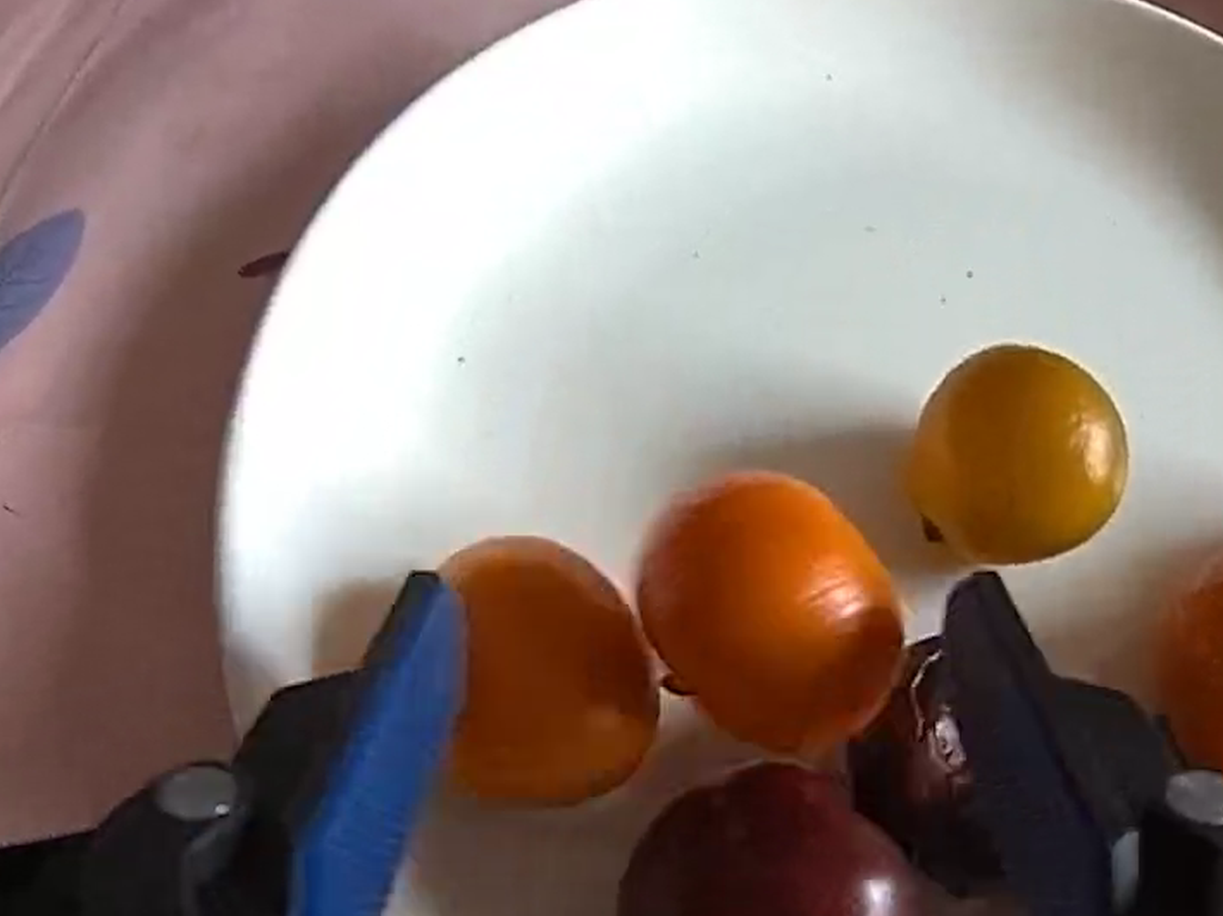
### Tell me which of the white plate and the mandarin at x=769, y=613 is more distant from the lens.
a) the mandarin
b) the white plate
b

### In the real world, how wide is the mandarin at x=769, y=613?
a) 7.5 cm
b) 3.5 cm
b

